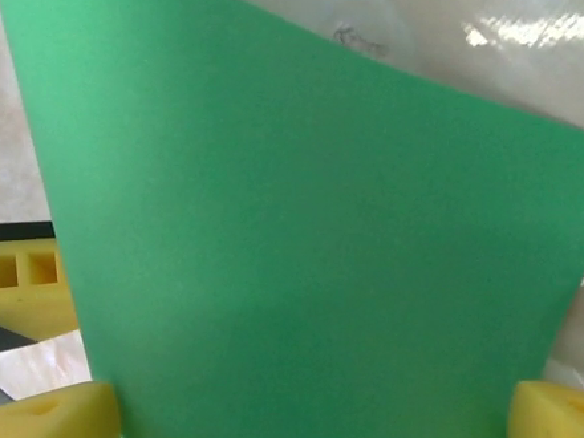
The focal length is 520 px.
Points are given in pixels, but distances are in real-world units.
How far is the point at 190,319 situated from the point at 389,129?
4.7 centimetres

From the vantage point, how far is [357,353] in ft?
0.304

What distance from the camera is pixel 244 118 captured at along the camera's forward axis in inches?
3.39

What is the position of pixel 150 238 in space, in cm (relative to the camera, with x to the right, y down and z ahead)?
(-2.4, 0.3, 8.9)

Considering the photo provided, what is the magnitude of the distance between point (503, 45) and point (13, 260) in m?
0.142

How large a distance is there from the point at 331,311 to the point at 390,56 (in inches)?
2.09

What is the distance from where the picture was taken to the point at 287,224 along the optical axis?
89mm

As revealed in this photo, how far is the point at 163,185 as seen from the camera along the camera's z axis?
8.7cm

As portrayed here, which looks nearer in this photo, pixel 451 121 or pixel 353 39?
pixel 451 121

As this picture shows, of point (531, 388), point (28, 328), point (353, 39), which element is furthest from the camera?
point (28, 328)

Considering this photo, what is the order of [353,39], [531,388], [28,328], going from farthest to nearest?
1. [28,328]
2. [353,39]
3. [531,388]

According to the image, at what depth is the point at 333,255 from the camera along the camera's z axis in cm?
9.0

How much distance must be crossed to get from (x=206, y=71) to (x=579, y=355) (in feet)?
0.284

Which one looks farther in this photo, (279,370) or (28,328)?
(28,328)

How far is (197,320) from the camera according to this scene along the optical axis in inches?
3.50

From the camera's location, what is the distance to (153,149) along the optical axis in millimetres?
86

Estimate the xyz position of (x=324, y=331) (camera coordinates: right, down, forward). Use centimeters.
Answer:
(0.6, 2.0, 9.1)

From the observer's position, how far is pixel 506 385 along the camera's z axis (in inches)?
3.80

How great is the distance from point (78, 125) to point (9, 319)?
92 millimetres

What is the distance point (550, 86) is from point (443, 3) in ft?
0.082

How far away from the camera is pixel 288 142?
0.088 metres

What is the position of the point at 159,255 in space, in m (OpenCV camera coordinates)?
(-0.022, 0.006, 0.089)

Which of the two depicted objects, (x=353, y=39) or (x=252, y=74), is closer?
(x=252, y=74)
